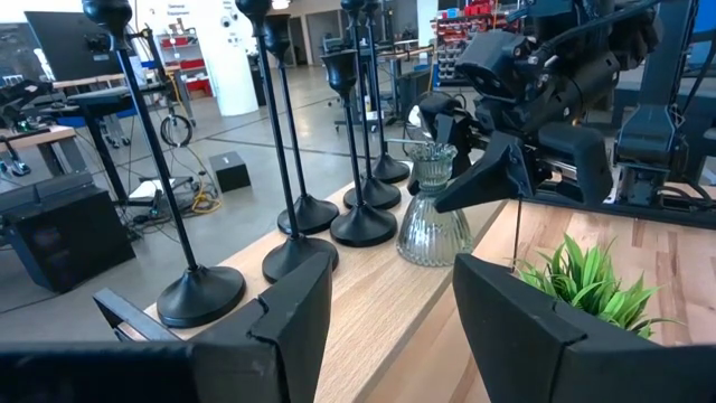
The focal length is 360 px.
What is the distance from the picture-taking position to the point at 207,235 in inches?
99.86

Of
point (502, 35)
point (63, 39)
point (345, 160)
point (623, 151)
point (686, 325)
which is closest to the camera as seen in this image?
point (502, 35)

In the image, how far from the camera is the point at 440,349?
39.5 cm

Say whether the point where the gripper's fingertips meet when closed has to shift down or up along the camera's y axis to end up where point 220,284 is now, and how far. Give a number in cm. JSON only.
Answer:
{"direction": "down", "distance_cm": 4.6}

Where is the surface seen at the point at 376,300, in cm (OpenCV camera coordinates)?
(1.1, 6.8, 25.9)

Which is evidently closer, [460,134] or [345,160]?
[460,134]

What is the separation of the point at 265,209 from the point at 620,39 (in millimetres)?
2683

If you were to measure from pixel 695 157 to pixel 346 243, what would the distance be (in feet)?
2.80

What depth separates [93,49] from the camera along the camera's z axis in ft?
8.18

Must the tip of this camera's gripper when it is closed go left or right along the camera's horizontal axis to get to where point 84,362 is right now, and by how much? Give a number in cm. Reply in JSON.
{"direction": "left", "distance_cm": 3.8}

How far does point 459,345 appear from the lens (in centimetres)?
39.7

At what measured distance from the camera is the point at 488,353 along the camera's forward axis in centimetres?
8.4

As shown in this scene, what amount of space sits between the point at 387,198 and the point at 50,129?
2744mm

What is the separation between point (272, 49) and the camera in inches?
12.74

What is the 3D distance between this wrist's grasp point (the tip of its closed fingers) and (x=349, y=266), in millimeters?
195

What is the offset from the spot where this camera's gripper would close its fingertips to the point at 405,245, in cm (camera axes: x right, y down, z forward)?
(2.9, 1.7, 20.8)

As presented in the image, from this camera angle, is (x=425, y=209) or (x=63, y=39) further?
(x=63, y=39)

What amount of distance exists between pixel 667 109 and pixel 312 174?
297.4 cm

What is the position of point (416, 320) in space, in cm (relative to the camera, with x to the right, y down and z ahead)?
(3.8, 8.0, 24.9)

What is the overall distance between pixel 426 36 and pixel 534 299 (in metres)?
5.55

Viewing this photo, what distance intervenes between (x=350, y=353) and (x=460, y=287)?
140 millimetres

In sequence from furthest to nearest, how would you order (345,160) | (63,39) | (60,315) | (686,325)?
(345,160), (63,39), (60,315), (686,325)

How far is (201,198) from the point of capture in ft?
10.06

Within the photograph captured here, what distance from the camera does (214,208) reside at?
2.92 m

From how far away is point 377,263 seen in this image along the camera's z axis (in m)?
0.30

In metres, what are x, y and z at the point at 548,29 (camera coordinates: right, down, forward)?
(0.148, -0.138, 0.283)

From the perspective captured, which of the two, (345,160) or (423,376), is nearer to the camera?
(423,376)
